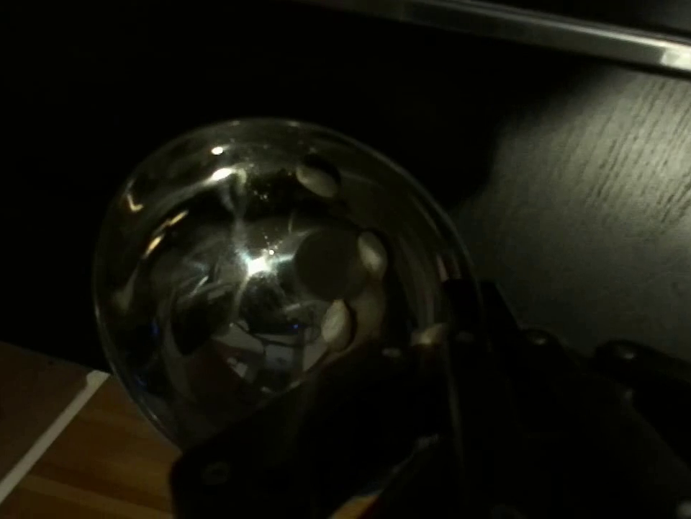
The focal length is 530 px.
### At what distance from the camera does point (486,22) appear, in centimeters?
16.6

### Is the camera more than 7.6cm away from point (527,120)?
yep

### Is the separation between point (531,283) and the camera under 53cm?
yep

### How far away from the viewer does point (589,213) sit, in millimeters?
195

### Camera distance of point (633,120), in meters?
0.179

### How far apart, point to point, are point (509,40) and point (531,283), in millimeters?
93

